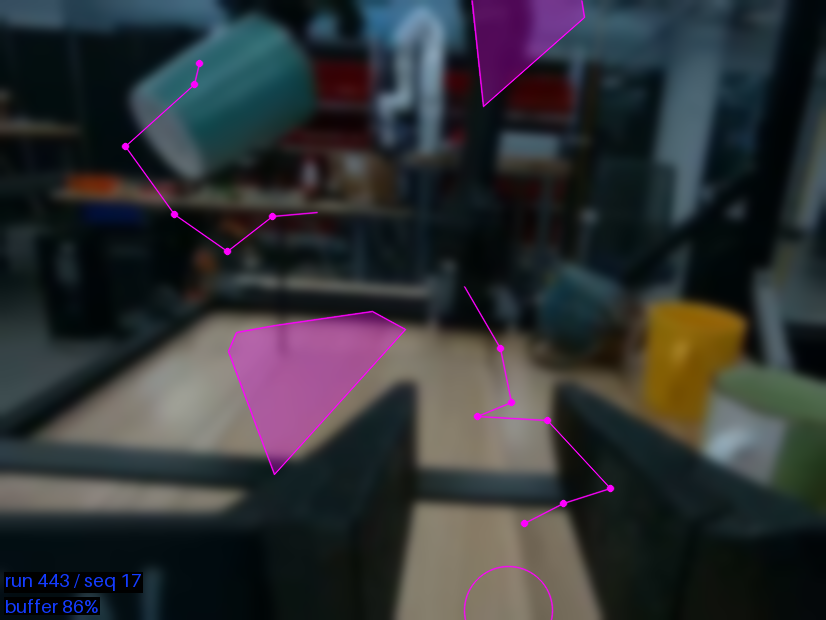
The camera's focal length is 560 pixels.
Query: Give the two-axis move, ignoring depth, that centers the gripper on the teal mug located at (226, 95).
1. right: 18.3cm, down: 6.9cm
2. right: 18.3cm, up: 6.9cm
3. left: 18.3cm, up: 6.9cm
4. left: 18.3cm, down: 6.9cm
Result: 3
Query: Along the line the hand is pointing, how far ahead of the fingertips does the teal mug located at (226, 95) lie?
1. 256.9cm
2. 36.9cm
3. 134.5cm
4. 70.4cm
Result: 2
